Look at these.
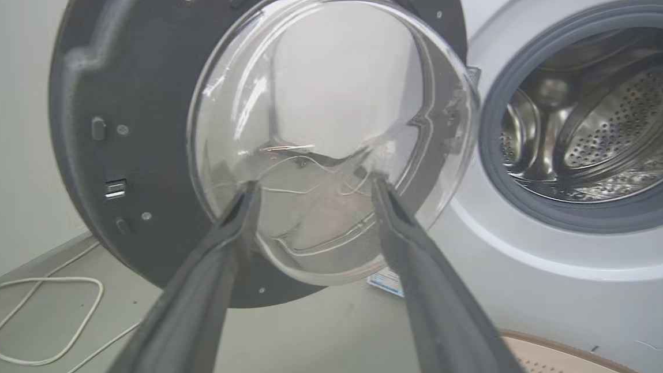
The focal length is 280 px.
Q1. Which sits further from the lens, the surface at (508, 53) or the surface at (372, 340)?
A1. The surface at (372, 340).

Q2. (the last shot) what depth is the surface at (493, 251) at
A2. 53.5cm.

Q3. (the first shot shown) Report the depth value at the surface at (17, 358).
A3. 55.0cm.

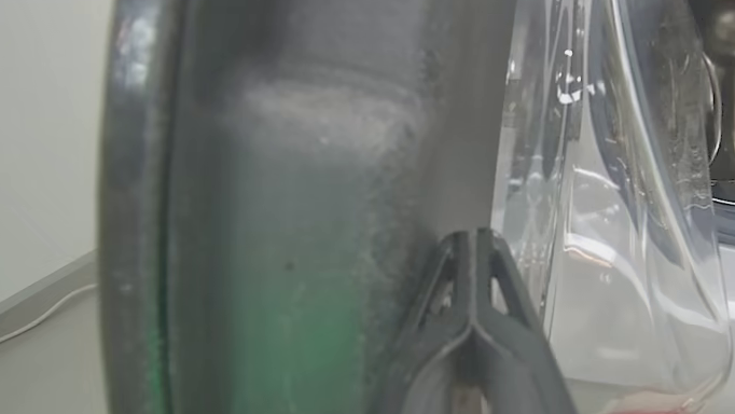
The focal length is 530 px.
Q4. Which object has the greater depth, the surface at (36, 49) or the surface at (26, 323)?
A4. The surface at (26, 323).

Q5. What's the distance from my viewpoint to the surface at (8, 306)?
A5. 98.3cm.

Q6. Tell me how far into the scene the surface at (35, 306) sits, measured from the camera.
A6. 108.1cm.

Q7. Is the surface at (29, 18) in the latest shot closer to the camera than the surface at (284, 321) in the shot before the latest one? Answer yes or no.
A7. No.

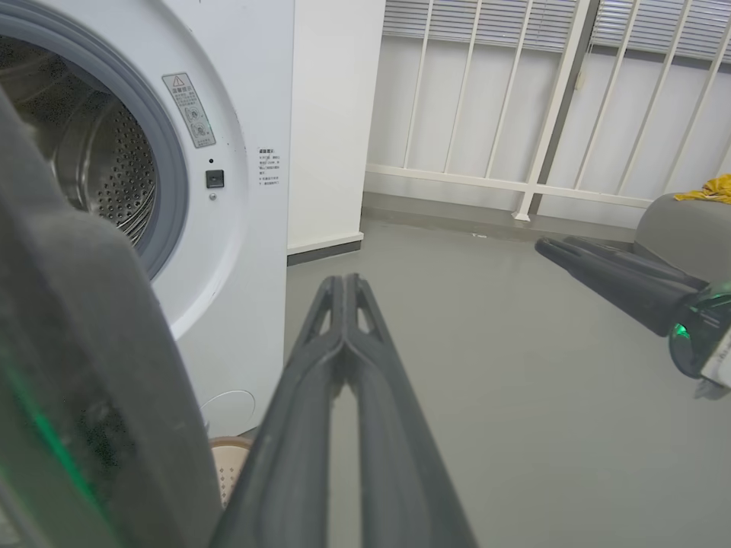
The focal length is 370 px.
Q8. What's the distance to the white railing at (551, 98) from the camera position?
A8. 162.4cm.

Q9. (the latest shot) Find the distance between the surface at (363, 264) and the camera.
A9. 135.3cm.

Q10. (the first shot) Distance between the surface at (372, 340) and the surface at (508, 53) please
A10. 59.9cm.

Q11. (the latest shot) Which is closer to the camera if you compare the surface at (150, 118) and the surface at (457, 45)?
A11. The surface at (150, 118).

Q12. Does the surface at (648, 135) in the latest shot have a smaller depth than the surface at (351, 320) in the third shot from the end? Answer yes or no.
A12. No.

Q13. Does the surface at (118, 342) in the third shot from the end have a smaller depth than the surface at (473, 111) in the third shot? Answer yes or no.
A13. Yes.

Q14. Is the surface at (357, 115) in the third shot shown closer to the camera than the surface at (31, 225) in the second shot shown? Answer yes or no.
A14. No.

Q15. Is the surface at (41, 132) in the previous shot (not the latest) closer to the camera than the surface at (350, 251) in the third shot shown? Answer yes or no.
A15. Yes.

